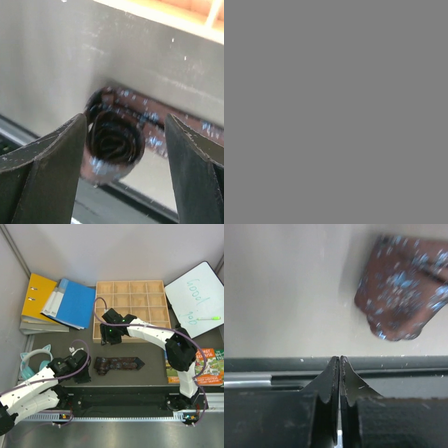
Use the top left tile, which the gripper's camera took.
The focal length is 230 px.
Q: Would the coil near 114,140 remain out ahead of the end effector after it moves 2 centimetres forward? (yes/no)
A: Yes.
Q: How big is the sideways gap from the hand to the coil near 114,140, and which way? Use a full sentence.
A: The left/right displacement of the coil near 114,140 relative to the tool tip is 1.5 centimetres left.
